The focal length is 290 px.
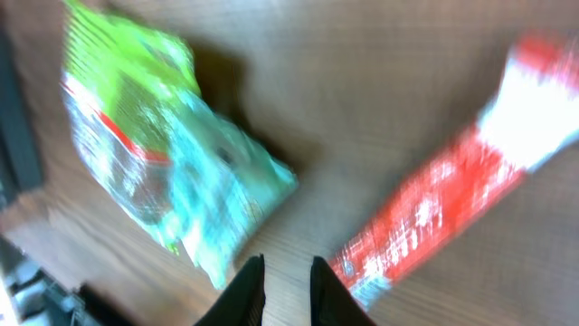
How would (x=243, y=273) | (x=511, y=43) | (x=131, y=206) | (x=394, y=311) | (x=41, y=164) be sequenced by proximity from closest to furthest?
(x=243, y=273)
(x=511, y=43)
(x=394, y=311)
(x=131, y=206)
(x=41, y=164)

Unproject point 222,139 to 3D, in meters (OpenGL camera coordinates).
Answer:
(-0.036, 0.012, -0.162)

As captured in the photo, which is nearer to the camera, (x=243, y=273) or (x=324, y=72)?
(x=243, y=273)

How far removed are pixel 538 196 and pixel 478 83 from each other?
50 mm

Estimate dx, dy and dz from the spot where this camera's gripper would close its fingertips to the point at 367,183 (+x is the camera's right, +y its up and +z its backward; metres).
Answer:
(0.042, 0.024, -0.056)

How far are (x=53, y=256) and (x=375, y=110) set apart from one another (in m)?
0.602

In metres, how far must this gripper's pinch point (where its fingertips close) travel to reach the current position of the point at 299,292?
0.118

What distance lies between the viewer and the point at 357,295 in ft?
0.559

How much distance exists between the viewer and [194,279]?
269 mm

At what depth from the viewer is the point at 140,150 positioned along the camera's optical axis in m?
0.195

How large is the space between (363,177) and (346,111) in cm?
3.5

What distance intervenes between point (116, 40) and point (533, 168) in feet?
0.760

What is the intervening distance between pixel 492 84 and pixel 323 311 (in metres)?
0.106

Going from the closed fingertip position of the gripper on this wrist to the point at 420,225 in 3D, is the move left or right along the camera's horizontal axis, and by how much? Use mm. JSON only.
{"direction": "right", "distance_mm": 63}

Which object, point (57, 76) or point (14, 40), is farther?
point (14, 40)

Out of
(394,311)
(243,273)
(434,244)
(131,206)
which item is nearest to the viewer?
(243,273)

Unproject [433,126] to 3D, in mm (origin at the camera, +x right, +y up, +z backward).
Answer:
(64, 16, -126)

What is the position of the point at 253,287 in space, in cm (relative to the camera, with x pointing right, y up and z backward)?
(-0.8, -3.1, -7.2)

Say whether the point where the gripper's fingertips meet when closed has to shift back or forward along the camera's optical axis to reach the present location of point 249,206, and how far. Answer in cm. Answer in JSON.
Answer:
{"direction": "forward", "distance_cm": 6.4}

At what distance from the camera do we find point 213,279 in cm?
19.8

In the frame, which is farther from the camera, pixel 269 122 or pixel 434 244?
pixel 269 122

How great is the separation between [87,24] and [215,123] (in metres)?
0.125

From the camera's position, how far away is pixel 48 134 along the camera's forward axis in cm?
35.7

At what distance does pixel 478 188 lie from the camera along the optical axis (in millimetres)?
119

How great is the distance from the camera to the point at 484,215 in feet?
0.412

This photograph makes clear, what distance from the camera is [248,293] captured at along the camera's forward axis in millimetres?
67

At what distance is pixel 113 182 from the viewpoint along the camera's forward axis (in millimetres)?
236
